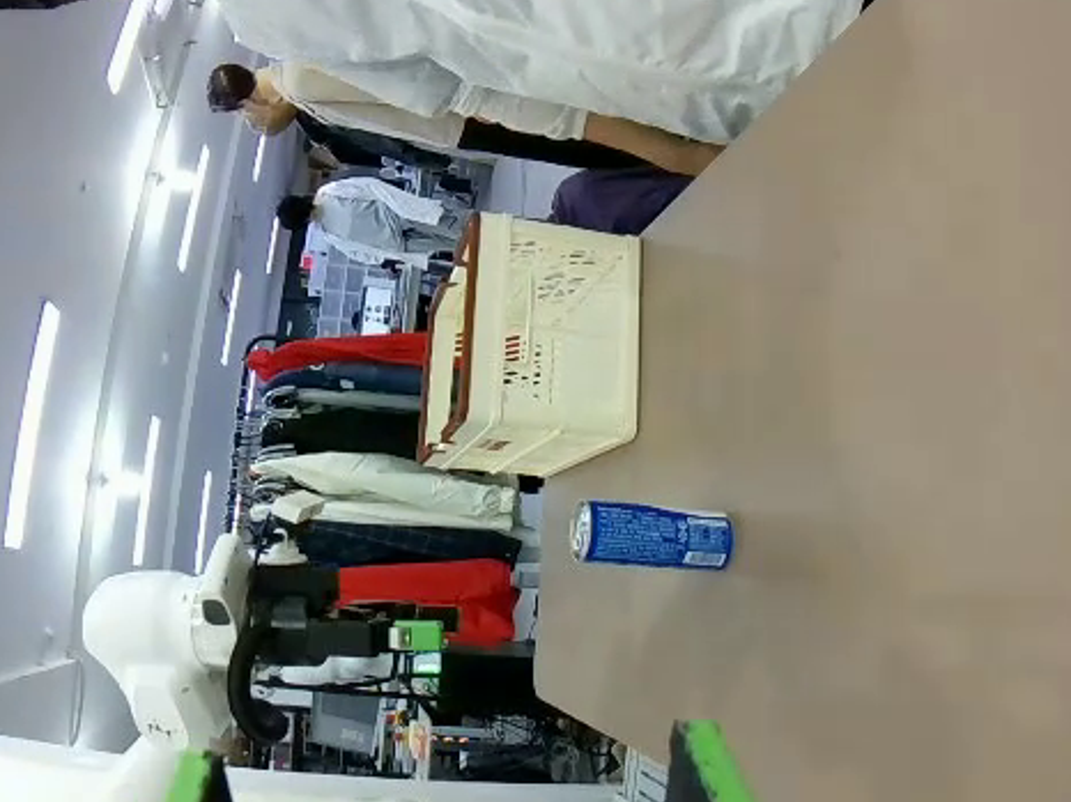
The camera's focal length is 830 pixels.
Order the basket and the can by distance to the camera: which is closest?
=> The can
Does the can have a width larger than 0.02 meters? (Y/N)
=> Y
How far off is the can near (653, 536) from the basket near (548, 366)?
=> 0.297 meters
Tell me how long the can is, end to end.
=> 0.139 meters
